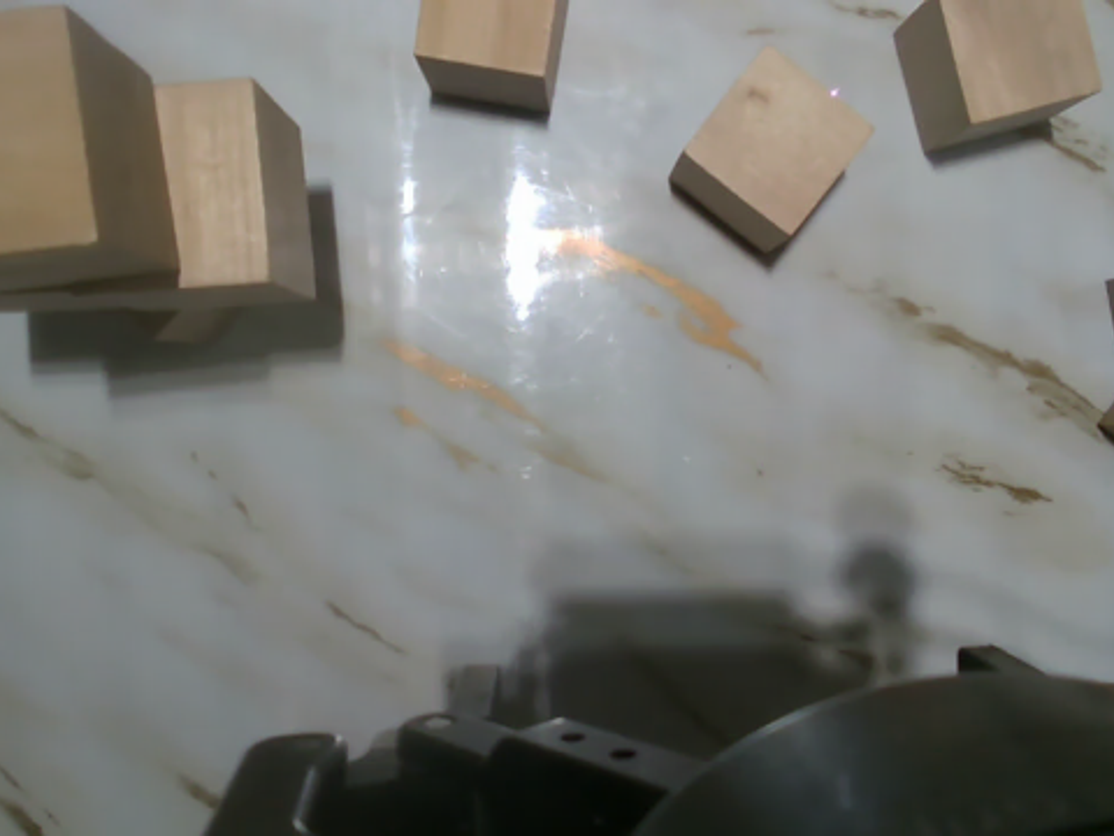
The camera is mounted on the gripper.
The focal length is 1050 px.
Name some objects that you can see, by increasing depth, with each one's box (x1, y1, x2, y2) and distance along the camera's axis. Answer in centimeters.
wooden cube: [671, 49, 873, 253], 37.4 cm
wooden cube: [896, 0, 1102, 153], 37.6 cm

